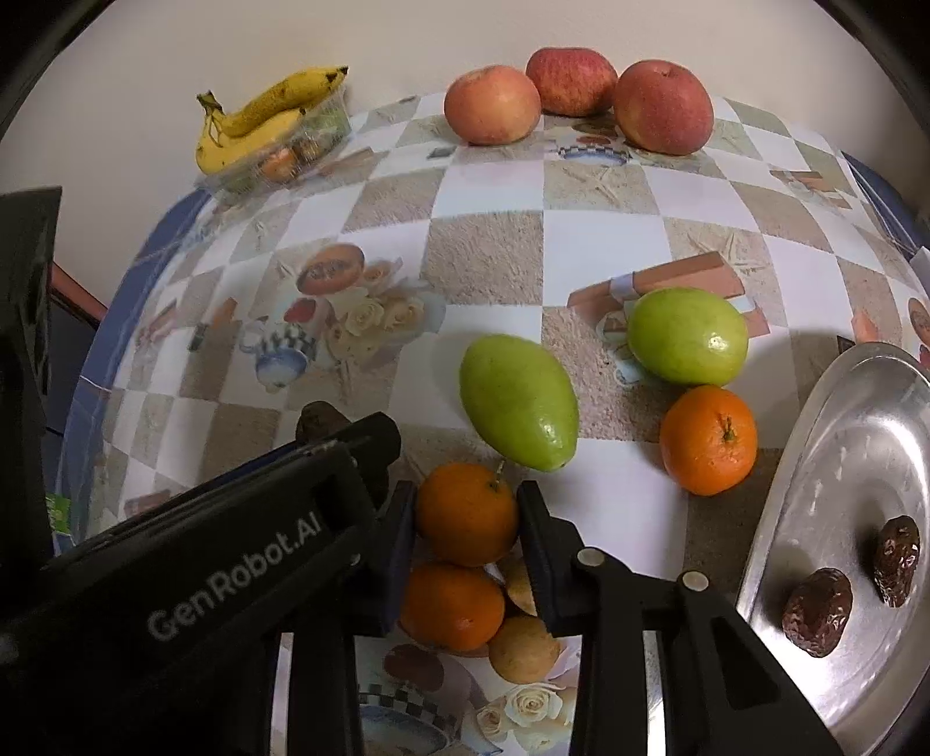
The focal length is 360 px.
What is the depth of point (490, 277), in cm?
17.5
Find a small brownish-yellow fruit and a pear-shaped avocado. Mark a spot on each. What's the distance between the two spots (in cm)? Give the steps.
Small brownish-yellow fruit: at (521, 652), depth ≈ 9.8 cm
Pear-shaped avocado: at (518, 395), depth ≈ 11.6 cm
Difference in the image plane ≈ 8.7 cm
Depth difference = 11.6 - 9.8 = 1.8 cm
Distance = √(difference in the image plane² + depth difference²) = √(8.7² + 1.8²) = 8.9 cm
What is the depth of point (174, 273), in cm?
30.1
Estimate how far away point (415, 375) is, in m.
0.168
